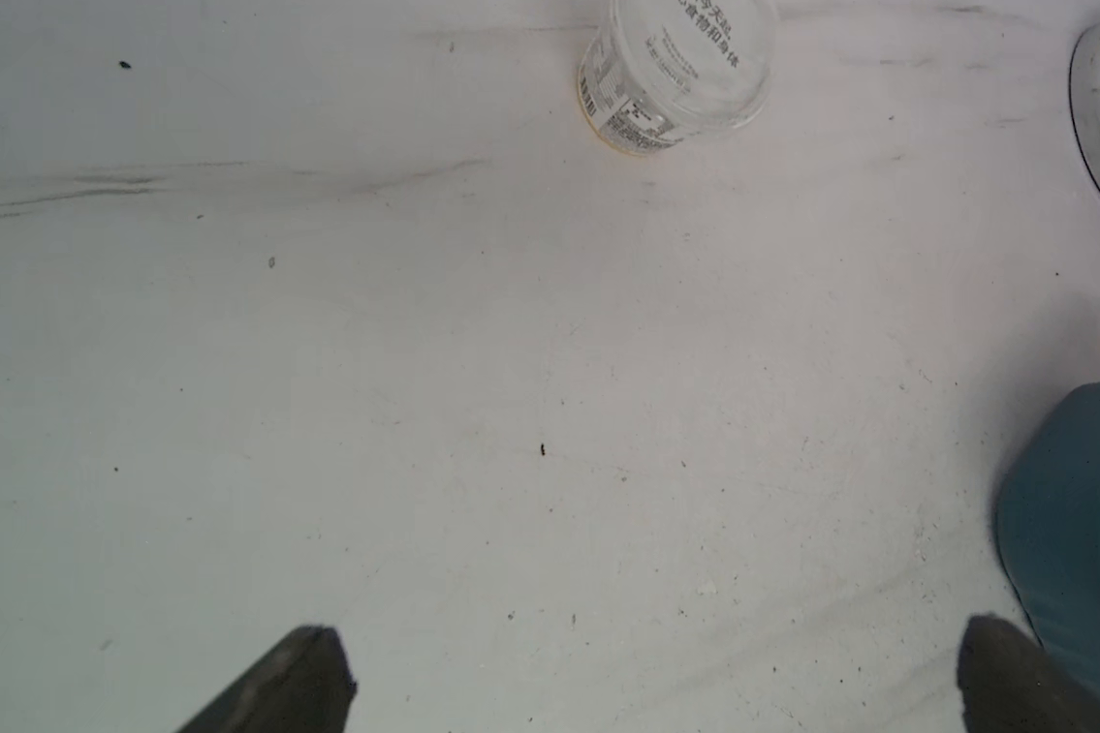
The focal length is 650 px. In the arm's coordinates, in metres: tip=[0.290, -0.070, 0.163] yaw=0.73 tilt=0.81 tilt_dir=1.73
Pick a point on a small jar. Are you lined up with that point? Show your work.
Small jar: pixel (675, 64)
Going straight down, the gripper lands at: (418, 514)
Error right in the image ≈ 0.067 m
Error up in the image ≈ 0.144 m
Image right, in the arm's axes = (cos(yaw), sin(yaw)) = (cos(0.73), sin(0.73)) = (0.745, 0.667)
Image up, in the arm's axes = (-sin(yaw), cos(yaw)) = (-0.667, 0.745)
Move = error right * image right + error up * image up = 0.067 * (0.745, 0.667) + 0.144 * (-0.667, 0.745) = (-0.046, 0.152) m
Target = tip + move = (0.290, -0.070) + (-0.046, 0.152) = (0.244, 0.082) m
Length of the move = sqrt((-0.046)^2 + 0.152^2) = 0.159 m
Lined up (within 0.02 m)? 0.159 >= 0.02, so no
